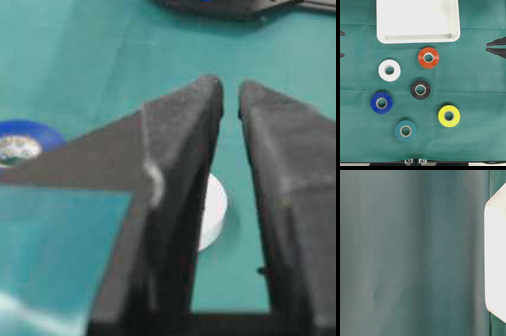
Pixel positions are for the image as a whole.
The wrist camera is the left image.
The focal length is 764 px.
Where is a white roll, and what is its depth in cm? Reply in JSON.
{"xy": [215, 206], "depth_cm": 51.9}
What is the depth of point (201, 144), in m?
0.128
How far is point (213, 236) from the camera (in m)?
0.512
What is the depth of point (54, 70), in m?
0.664
